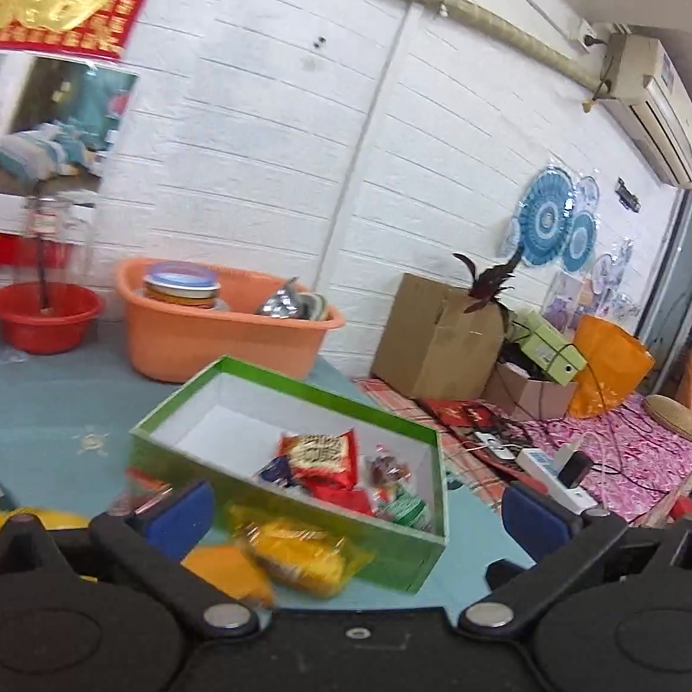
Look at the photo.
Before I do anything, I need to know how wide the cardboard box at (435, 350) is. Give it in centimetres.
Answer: 27.2cm
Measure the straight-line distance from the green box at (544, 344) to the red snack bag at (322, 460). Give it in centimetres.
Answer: 80.7cm
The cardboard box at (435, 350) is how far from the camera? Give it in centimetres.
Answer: 92.5cm
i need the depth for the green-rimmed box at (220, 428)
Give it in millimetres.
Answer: 497mm
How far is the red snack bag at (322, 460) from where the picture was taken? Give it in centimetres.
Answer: 42.9cm
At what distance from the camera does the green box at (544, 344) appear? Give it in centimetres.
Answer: 104.1cm
